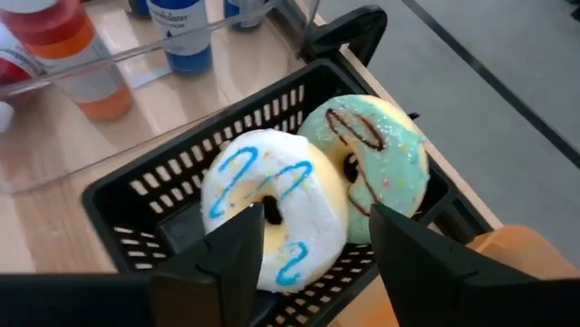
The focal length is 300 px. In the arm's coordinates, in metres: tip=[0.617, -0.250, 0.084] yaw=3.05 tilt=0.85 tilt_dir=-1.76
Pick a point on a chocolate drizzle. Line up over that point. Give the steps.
Chocolate drizzle: pixel (378, 145)
Spot straight below the gripper: (305, 236)
Offset right in the image ≈ 0.033 m
Offset up in the image ≈ 0.040 m
Image right, in the arm's axes = (cos(yaw), sin(yaw)) = (cos(3.05), sin(3.05)) = (-0.996, 0.091)
Image up, in the arm's axes = (-sin(yaw), cos(yaw)) = (-0.091, -0.996)
Move = offset right × image right + offset up × image up = 0.033 × (-0.996, 0.091) + 0.040 × (-0.091, -0.996) = (-0.037, -0.037) m
Target = tip + move = (0.617, -0.250) + (-0.037, -0.037) = (0.580, -0.287) m
Distance to move = √((-0.037)² + (-0.037)²) = 0.052 m
Lined up already (within 0.02 m)? 0.052 ≥ 0.02, so no
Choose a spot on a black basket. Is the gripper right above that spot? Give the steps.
Black basket: pixel (136, 196)
Spot straight below the gripper: (305, 236)
Offset right in the image ≈ -0.086 m
Offset up in the image ≈ 0.022 m
Image right, in the arm's axes = (cos(yaw), sin(yaw)) = (cos(3.05), sin(3.05)) = (-0.996, 0.091)
Image up, in the arm's axes = (-sin(yaw), cos(yaw)) = (-0.091, -0.996)
Move = offset right × image right + offset up × image up = -0.086 × (-0.996, 0.091) + 0.022 × (-0.091, -0.996) = (0.084, -0.030) m
Target = tip + move = (0.617, -0.250) + (0.084, -0.030) = (0.701, -0.280) m
Distance to move = √(0.084² + (-0.030)²) = 0.089 m
Lined up (within 0.02 m)? 0.089 ≥ 0.02, so no
